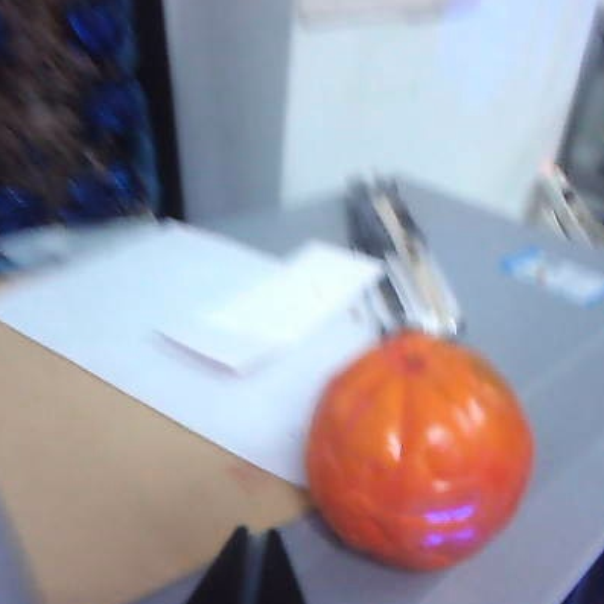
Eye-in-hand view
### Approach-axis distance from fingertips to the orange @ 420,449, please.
Approximately 8.7 cm

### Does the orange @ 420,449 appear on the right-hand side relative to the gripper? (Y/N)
Y

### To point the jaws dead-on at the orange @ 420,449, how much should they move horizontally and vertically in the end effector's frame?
3.7 cm right, 6.8 cm down

